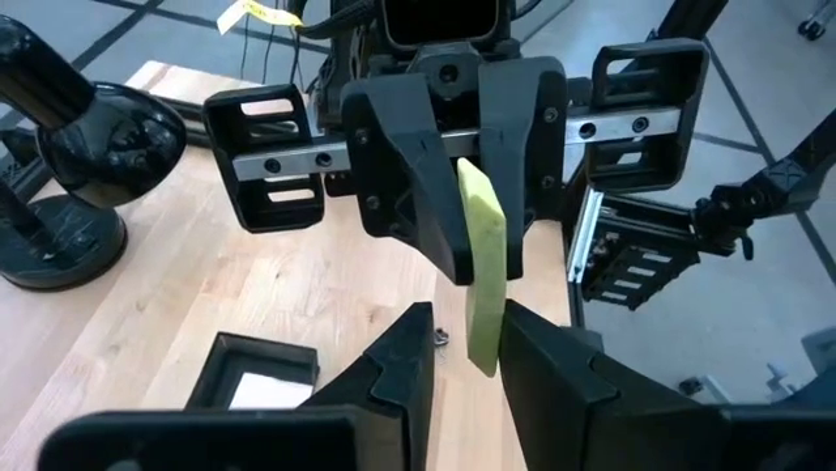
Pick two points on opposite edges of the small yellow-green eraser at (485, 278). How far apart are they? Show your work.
True size ≈ 5.1 cm
Edge pixels: (480, 170), (491, 376)
Apparent size = sqrt((491 - 480)^2 + (376 - 170)^2) = 206 px
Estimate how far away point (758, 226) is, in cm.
213.4
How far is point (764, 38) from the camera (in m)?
3.734
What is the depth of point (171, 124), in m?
0.421
